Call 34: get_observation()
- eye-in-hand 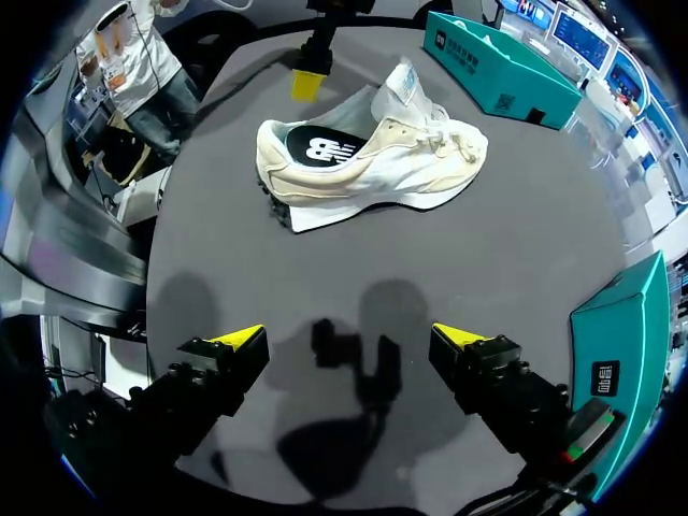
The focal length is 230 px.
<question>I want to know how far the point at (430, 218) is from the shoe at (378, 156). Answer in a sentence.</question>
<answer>Measured point to point, the point at (430, 218) and the shoe at (378, 156) are 0.114 m apart.</answer>
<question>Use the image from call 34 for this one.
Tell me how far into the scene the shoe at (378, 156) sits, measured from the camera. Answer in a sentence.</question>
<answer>Seen from the camera, the shoe at (378, 156) lies at a depth of 0.186 m.</answer>
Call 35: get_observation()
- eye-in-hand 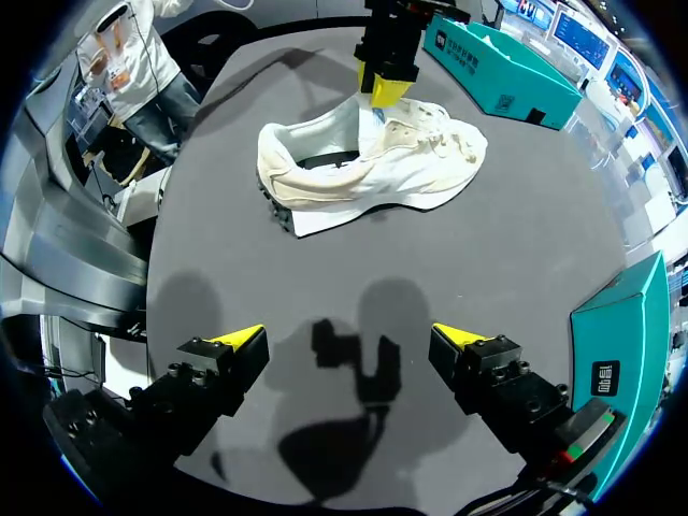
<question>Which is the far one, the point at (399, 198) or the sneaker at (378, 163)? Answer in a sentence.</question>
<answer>Depth comparison of the point at (399, 198) and the sneaker at (378, 163): the farther is the point at (399, 198).</answer>
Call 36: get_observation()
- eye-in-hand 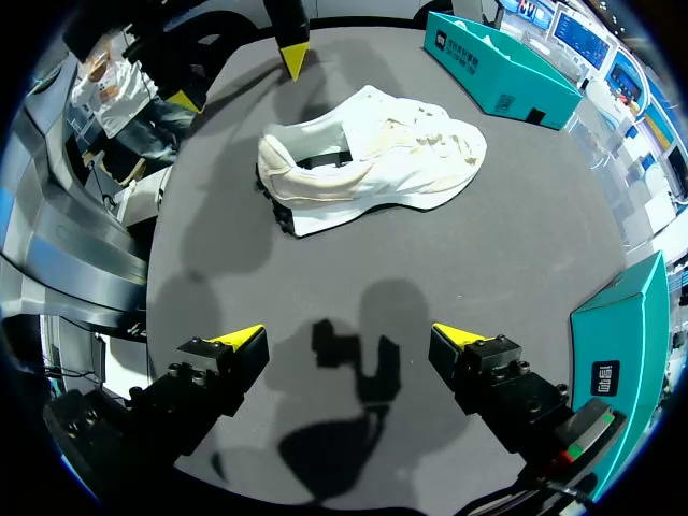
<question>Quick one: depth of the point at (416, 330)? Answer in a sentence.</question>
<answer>The point at (416, 330) appears at a camera distance of 0.218 m.</answer>
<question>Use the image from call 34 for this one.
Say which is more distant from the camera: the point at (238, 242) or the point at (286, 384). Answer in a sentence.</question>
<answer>Of the point at (238, 242) and the point at (286, 384), the one sitting further away is the point at (238, 242).</answer>
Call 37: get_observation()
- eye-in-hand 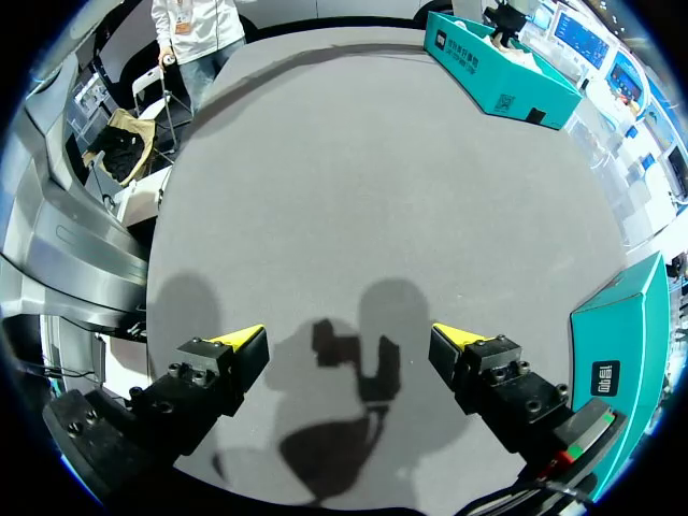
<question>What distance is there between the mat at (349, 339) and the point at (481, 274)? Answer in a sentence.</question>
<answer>Measured in 3D, the distance from the mat at (349, 339) to the point at (481, 274) is 0.167 m.</answer>
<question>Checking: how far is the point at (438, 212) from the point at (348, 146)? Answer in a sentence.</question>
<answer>Going straight from the point at (438, 212) to the point at (348, 146) covers 0.157 m.</answer>
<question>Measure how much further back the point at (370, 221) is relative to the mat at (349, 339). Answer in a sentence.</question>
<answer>Seen from the camera, the point at (370, 221) lies further off than the mat at (349, 339) by about 0.044 m.</answer>
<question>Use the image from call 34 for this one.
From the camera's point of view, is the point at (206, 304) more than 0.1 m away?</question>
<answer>yep</answer>
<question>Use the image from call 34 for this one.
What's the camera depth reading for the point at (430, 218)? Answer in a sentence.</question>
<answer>Relative to the camera, the point at (430, 218) sits at a depth of 0.262 m.</answer>
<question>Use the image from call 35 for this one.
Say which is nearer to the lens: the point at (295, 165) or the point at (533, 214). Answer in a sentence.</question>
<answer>Comparing the point at (295, 165) and the point at (533, 214), the smaller distance from the camera belongs to the point at (295, 165).</answer>
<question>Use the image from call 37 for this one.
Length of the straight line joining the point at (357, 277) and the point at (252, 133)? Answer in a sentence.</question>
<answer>The estimated distance from the point at (252, 133) to the point at (357, 277) is 0.296 m.</answer>
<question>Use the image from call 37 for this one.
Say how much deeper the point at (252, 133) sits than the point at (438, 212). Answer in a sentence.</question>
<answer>From the camera, the point at (252, 133) is more distant than the point at (438, 212) by 0.062 m.</answer>
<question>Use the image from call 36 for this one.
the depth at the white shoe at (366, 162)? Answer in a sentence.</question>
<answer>In camera coordinates, the white shoe at (366, 162) has a depth of 0.187 m.</answer>
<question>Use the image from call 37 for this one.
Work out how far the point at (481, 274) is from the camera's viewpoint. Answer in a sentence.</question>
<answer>Looking through the camera, the point at (481, 274) is about 0.236 m away.</answer>
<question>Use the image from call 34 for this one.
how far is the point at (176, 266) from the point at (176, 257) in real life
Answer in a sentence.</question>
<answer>The segment joining the point at (176, 257) and the point at (176, 266) has a length of 0.015 m.</answer>
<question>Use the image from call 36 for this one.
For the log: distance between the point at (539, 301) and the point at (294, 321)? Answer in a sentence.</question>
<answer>The estimated distance from the point at (294, 321) to the point at (539, 301) is 0.312 m.</answer>
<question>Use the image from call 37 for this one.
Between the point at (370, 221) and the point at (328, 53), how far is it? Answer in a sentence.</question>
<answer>The point at (328, 53) and the point at (370, 221) sit about 0.529 m from each other.</answer>
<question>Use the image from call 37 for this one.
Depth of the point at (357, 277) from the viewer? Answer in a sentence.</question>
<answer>Seen from the camera, the point at (357, 277) lies at a depth of 0.240 m.</answer>
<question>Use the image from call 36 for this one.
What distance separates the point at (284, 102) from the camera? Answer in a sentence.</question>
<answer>The camera sees the point at (284, 102) at a depth of 0.355 m.</answer>
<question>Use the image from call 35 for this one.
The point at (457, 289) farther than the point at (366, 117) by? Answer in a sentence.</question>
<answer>Behind the point at (366, 117), at a greater camera distance, sits the point at (457, 289), by 0.046 m.</answer>
